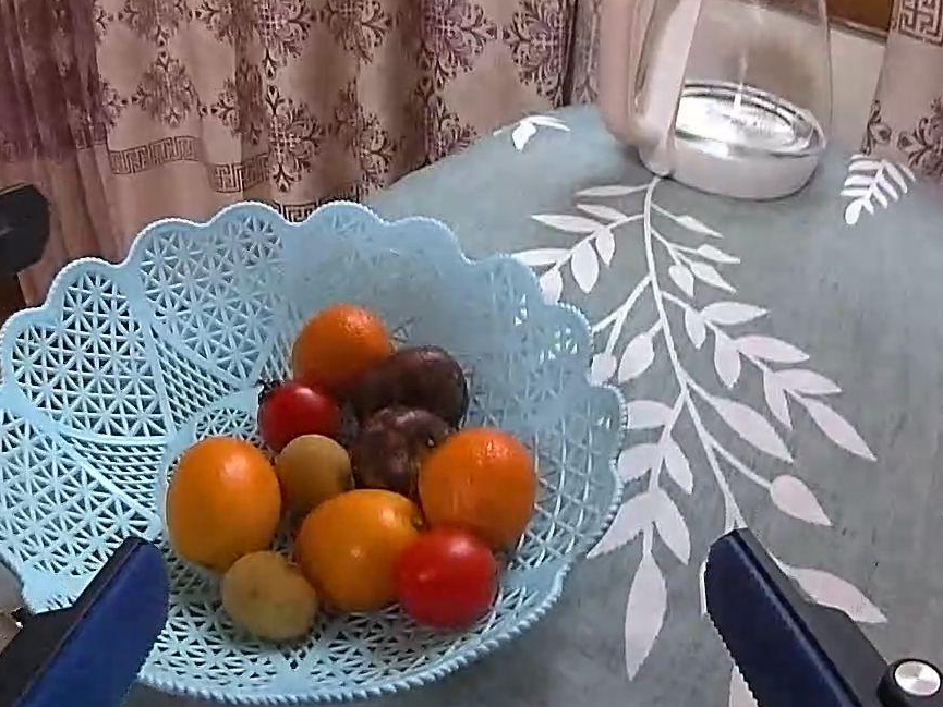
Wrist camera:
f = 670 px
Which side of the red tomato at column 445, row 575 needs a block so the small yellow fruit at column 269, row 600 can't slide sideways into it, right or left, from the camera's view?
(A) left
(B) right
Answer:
A
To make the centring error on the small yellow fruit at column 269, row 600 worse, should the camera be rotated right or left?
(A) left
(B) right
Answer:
B
